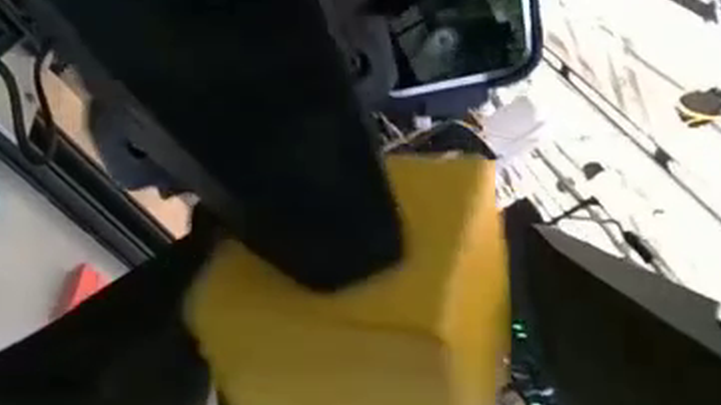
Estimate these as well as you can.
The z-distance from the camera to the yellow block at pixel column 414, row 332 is 0.07 metres.
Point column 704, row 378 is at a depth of 0.07 metres.
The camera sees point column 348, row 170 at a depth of 0.08 metres.
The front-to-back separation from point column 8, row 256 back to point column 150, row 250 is 0.16 metres.
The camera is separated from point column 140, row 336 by 0.07 metres.
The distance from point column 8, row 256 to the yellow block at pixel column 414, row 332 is 0.44 metres.
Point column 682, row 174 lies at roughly 4.13 metres from the camera.
